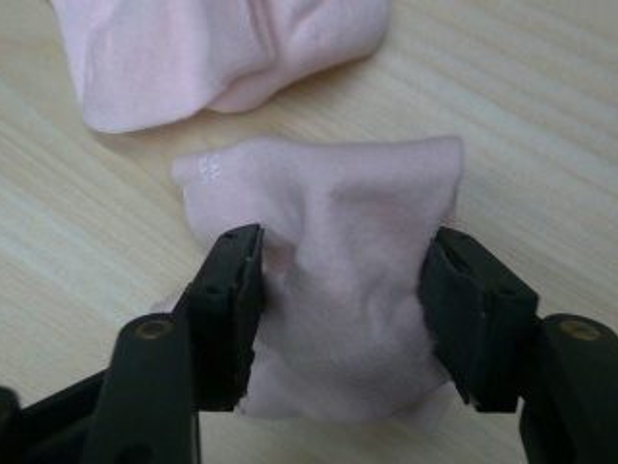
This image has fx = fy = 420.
Going by depth from the camera, is the point at (2,435) the nearer one relative to the point at (298,29)? Yes or no? yes
Is the point at (420,41) less than 20 cm out from the lens? Yes or no? yes
how about the point at (8,41), is it farther than 7 cm from the camera
Yes or no? yes
Has the point at (172,84) got more than 5 cm of space between it and the camera? Yes or no? yes
I need to know if the point at (252,428) is closer than 30 cm to the camera. Yes or no? yes
The point at (503,439) is how far from the camera in centimetres? 12.5 cm
